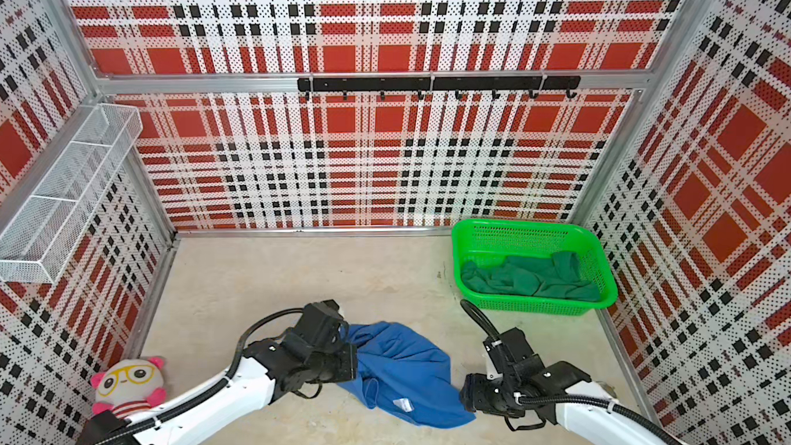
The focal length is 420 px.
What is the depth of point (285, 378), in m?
0.586
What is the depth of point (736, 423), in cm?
74.6
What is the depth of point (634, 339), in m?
1.008
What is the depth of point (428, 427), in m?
0.866
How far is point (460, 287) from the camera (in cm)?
101.0
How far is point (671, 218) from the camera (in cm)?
88.7
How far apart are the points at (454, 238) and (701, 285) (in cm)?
51.3
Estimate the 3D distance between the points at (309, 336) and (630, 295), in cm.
82.9
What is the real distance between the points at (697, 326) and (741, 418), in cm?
17.4
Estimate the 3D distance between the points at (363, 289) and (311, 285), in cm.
13.5
